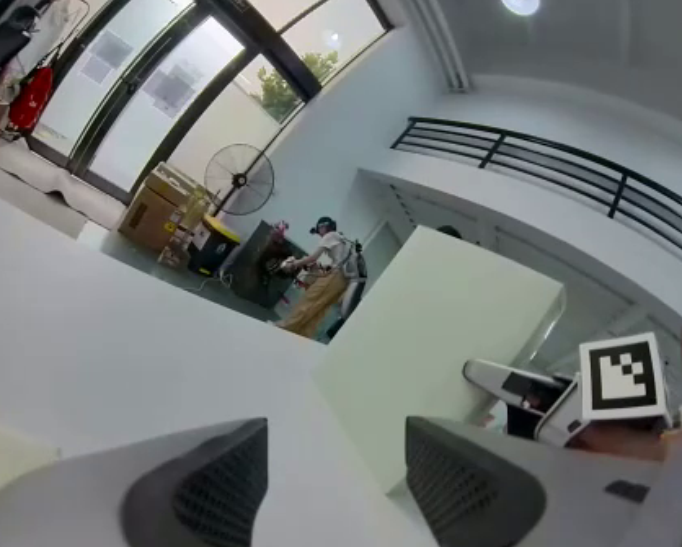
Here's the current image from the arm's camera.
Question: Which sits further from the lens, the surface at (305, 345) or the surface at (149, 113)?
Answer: surface at (149, 113)

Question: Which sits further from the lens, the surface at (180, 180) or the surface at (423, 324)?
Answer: surface at (180, 180)

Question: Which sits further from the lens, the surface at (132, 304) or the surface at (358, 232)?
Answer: surface at (358, 232)

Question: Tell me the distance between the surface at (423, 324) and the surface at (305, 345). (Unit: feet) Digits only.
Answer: 0.9

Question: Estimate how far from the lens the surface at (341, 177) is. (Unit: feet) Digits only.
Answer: 11.4

